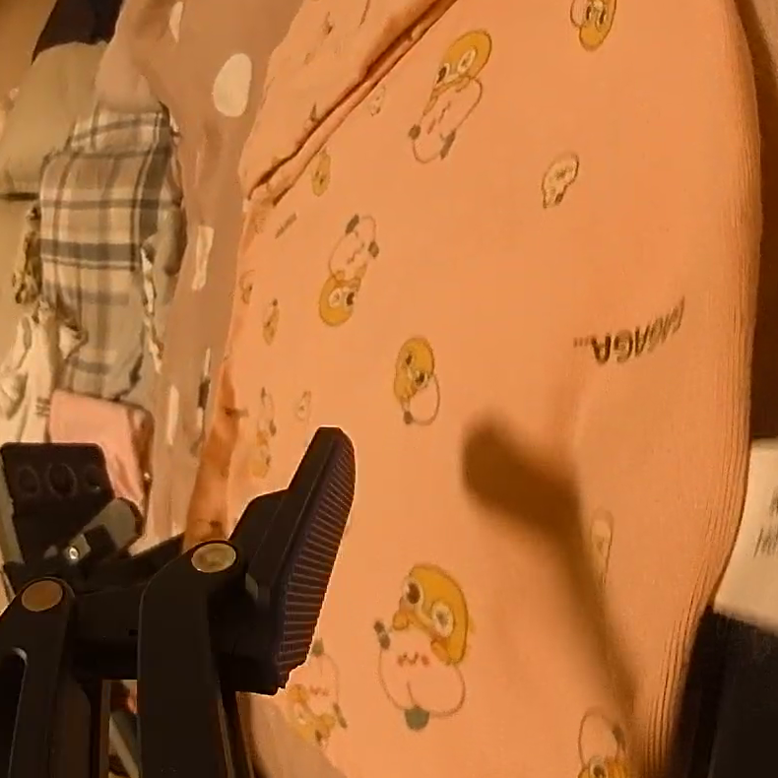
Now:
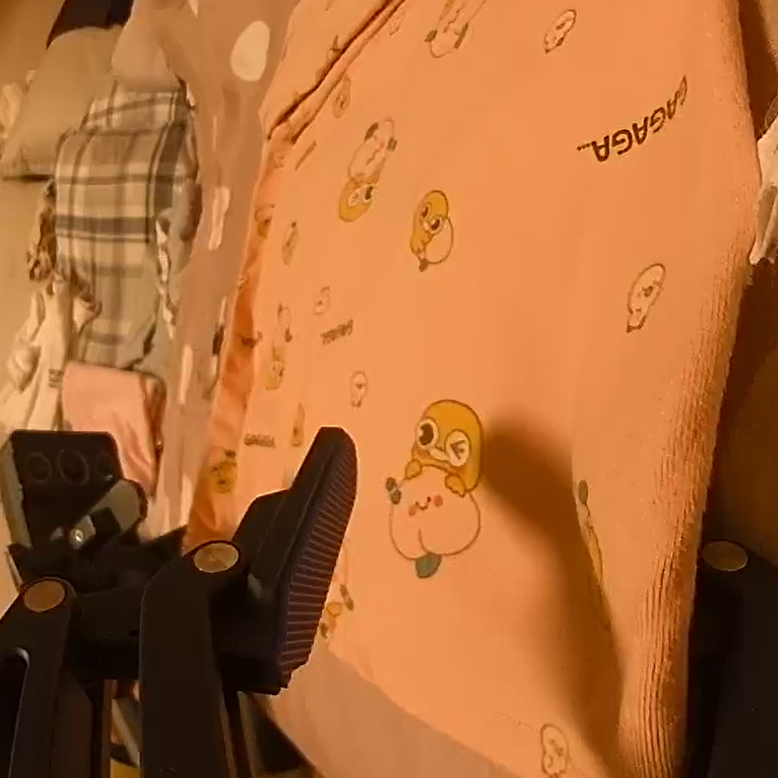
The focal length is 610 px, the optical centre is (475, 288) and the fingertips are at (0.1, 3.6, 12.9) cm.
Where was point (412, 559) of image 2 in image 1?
[401, 708]
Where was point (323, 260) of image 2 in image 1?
[304, 358]
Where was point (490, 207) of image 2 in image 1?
[478, 379]
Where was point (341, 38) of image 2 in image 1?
[319, 108]
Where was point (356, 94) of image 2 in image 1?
[336, 173]
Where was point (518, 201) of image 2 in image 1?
[506, 380]
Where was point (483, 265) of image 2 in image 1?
[468, 440]
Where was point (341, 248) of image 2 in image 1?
[322, 353]
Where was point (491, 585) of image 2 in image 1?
[477, 754]
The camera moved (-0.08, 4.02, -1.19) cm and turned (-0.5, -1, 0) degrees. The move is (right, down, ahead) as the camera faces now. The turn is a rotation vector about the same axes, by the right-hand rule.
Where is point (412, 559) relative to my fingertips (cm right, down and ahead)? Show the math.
In image 1: (401, 708)
Lens distortion: too large to triangulate
Depth by eye ≈ 15.0 cm
Right of the camera ≈ -1.7 cm
Down from the camera ≈ 7.2 cm
Offset = (right, down, depth) − fingertips = (-1.7, 7.2, 15.0) − (0.1, 3.6, 12.9) = (-1.8, 3.6, 2.1) cm
Between the fingers? no
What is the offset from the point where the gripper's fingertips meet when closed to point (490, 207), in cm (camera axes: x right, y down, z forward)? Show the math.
In image 1: (478, 379)
Lens distortion: small
With the camera's turn undone = (478, 379) rotated by (0.5, 1, 0) degrees = (489, 374)
Parallax in y = 374 − 207 = 167 px
Pixels from centre = 374 − 288 = 86 px
Depth = (focal length × move down − pixels from centre × move ahead) / parallax = (610 × 4.02 − 86 × (-1.19)) / 167 = (2452.2 − (-102.34)) / 167 = 2554.54 / 167 = 15.3 cm
Right of the camera = (x − centre x) × depth / focal length = (490 − 475) × 15.3 / 610 = 0.4 cm
Down from the camera = (y − centre y) × depth / focal length = (207 − 288) × 15.3 / 610 = -2.0 cm
Offset = (right, down, depth) − fingertips = (0.4, -2.0, 15.3) − (0.1, 3.6, 12.9) = (0.3, -5.6, 2.4) cm
Between the fingers? no
